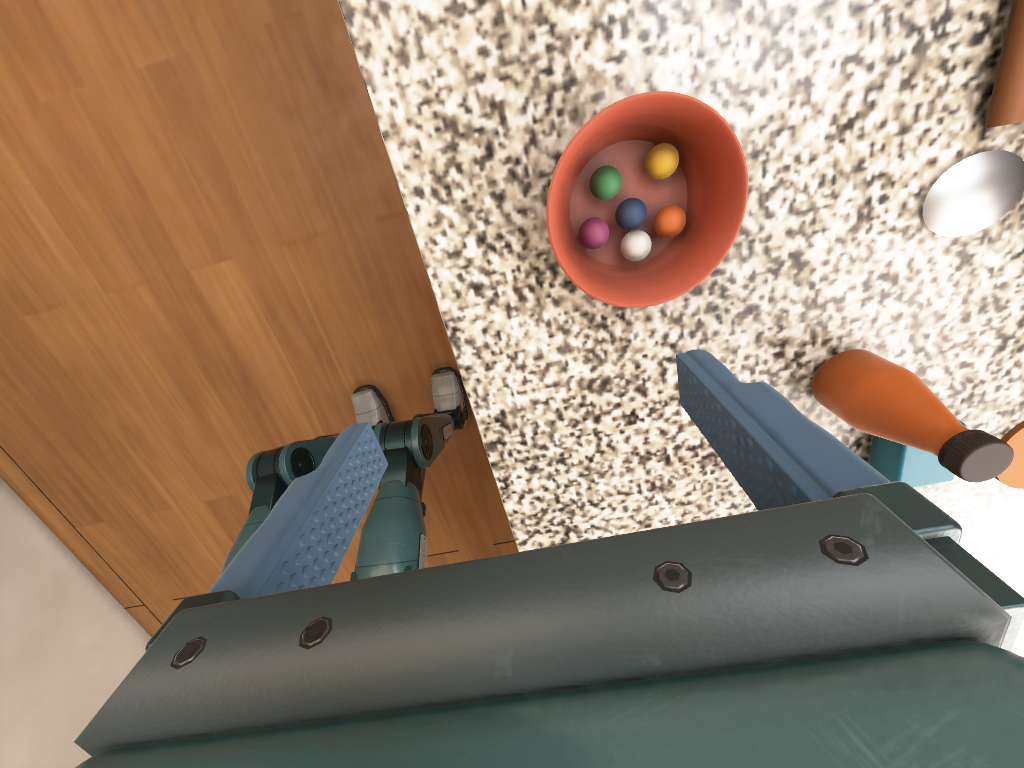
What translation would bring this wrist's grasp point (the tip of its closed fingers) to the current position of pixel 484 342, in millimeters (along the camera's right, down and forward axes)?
(-25, -43, 178)

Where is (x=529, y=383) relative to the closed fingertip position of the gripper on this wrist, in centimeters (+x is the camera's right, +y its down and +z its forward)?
(1.1, -1.1, 19.3)

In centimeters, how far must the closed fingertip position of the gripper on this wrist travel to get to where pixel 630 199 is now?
18.5

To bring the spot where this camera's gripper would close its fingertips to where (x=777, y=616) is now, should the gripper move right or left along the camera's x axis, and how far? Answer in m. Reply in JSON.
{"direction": "right", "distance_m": 0.026}

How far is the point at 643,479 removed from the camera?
0.39 m

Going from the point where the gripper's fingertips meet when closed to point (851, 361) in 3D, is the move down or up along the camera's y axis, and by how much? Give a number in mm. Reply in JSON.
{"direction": "up", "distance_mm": 27}

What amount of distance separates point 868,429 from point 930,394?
0.04m

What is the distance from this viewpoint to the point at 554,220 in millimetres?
253

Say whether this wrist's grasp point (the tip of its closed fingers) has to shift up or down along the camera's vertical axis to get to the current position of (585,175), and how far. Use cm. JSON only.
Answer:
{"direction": "up", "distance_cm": 14.6}

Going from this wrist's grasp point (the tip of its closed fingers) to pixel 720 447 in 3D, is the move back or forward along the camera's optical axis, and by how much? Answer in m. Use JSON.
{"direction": "back", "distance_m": 0.037}

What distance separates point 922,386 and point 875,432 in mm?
40

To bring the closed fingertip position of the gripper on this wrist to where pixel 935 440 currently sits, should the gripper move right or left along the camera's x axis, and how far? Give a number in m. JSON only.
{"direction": "right", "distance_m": 0.251}

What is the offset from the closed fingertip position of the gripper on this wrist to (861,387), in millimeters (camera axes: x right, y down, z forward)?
(241, -8, 142)

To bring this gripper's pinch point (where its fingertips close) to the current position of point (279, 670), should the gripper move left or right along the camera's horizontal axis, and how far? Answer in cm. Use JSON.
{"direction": "left", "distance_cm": 3.5}

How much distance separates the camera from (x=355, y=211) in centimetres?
111.0

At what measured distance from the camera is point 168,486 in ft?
4.97

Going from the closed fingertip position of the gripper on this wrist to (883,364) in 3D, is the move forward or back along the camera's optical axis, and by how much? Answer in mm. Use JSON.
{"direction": "forward", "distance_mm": 145}

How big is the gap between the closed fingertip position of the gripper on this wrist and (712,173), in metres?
0.21

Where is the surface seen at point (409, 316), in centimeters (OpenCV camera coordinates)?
(-30.0, -19.8, 123.1)

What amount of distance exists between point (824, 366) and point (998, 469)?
11.4 centimetres
